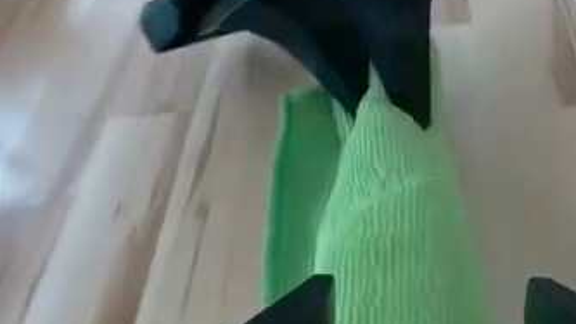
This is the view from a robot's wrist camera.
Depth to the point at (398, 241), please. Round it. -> 6 in.
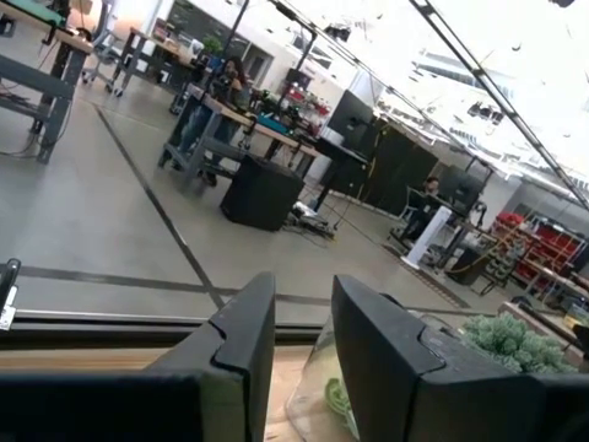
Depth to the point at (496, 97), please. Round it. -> 174 in.
